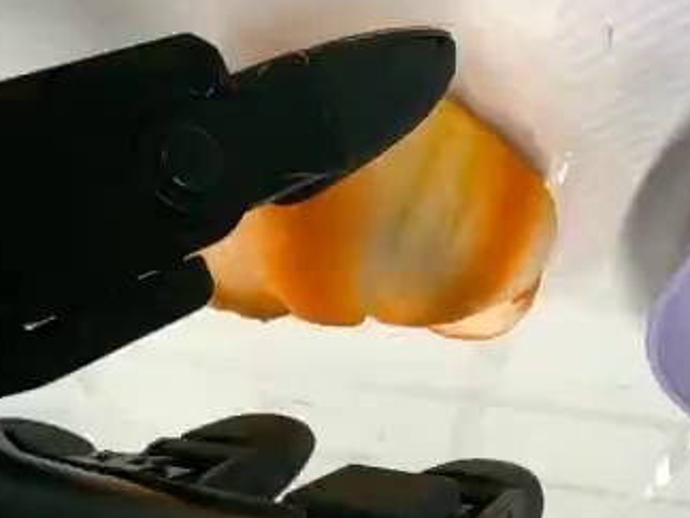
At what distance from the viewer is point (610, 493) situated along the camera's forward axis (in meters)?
0.380

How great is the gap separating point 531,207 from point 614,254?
0.048 m

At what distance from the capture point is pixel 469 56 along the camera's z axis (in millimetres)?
186

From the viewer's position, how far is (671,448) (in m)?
0.331

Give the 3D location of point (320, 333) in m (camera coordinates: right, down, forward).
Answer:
(-0.009, 0.028, 0.306)

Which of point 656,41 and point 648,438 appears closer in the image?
point 656,41

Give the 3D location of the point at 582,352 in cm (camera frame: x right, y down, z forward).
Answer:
(8.1, 3.2, 28.0)

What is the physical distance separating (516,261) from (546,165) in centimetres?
2.8

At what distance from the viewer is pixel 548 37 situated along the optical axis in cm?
17.7

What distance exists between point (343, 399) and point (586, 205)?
0.163m

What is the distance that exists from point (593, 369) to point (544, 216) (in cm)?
10.8

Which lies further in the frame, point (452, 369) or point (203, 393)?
point (203, 393)

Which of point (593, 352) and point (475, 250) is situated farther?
point (593, 352)

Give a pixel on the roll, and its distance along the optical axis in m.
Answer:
(399, 244), 0.188 m

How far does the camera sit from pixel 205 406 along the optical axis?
0.381 meters

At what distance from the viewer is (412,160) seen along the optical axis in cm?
18.4

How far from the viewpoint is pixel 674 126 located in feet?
0.620

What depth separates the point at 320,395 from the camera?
34.9cm
